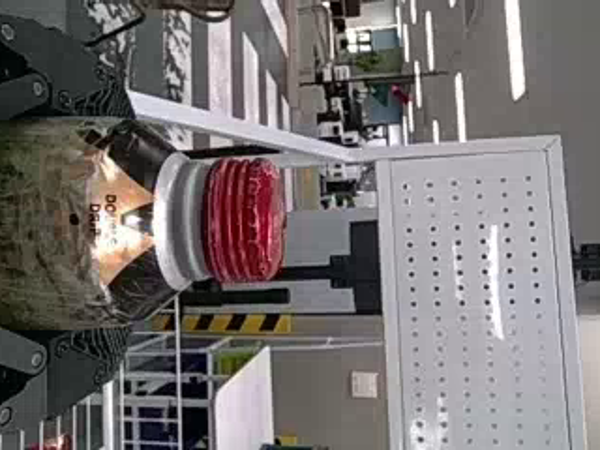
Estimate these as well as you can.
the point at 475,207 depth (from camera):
44.0 cm
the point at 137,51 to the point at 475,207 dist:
241.4 cm
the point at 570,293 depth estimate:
42.4 cm
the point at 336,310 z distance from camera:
217.1 cm
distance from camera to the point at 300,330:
218.7 cm
